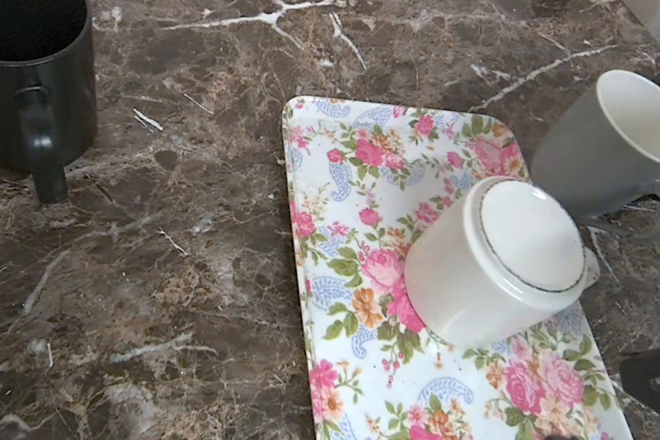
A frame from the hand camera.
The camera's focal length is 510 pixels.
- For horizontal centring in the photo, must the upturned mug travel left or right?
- Left
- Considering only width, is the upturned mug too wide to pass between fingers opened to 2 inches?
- Yes
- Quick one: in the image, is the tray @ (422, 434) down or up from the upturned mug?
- Down
